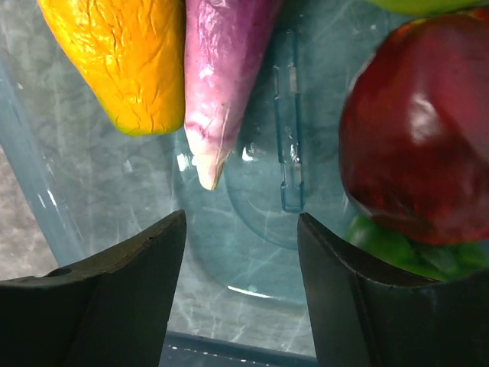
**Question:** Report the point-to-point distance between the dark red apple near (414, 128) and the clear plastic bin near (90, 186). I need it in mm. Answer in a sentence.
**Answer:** The vector from the dark red apple near (414, 128) to the clear plastic bin near (90, 186) has a length of 249 mm.

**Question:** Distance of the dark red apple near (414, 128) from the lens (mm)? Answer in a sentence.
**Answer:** From the viewpoint of this photo, the dark red apple near (414, 128) is 97 mm away.

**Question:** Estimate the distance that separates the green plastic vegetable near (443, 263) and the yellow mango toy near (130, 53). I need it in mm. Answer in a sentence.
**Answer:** From the green plastic vegetable near (443, 263) to the yellow mango toy near (130, 53) it is 158 mm.

